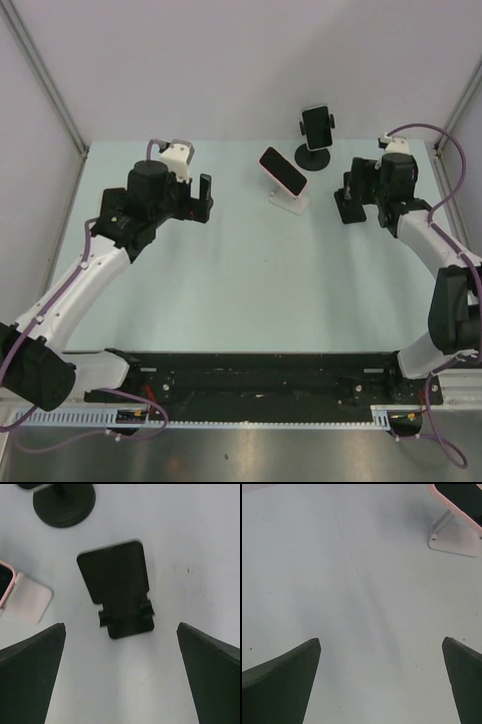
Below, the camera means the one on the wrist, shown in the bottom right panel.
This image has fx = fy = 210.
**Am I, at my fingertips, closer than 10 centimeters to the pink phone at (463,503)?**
No

